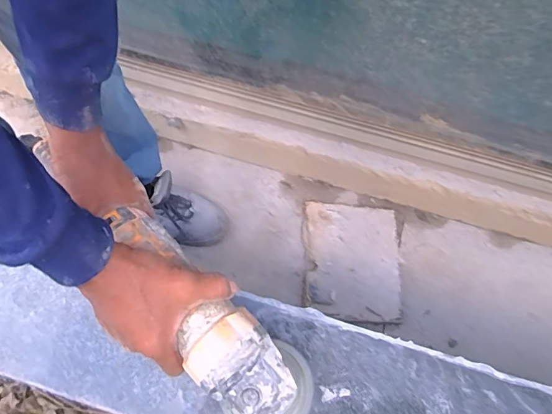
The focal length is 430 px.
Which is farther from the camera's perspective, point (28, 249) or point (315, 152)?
point (315, 152)

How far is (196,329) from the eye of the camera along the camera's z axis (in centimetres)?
37.0

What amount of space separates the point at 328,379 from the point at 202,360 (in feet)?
0.49

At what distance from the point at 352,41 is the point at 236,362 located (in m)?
0.53

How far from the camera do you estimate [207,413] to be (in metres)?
0.42

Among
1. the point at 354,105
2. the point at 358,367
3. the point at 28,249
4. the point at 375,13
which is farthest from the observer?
the point at 354,105

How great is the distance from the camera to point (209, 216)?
2.878 feet

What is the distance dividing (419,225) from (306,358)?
0.57 meters

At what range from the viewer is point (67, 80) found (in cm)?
34.2

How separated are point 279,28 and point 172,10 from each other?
20.0 centimetres

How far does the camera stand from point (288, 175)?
0.99 metres

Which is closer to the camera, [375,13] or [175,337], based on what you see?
[175,337]

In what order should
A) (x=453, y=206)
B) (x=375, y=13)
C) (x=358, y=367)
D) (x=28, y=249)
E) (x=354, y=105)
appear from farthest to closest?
(x=453, y=206) > (x=354, y=105) > (x=375, y=13) > (x=358, y=367) > (x=28, y=249)

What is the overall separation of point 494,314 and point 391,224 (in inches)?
10.34

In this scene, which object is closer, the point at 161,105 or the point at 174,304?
the point at 174,304

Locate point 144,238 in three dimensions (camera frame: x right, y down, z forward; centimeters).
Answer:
(-12.3, 2.9, 40.4)

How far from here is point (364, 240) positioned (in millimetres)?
884

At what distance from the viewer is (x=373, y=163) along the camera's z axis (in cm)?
88.8

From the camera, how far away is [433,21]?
0.62 m

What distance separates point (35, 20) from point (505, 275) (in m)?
0.92

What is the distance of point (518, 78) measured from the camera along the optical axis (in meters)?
0.64

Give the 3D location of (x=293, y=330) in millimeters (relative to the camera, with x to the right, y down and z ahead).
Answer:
(18, 132, 463)

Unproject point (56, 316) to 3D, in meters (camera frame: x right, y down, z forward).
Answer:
(-0.233, 0.116, 0.457)
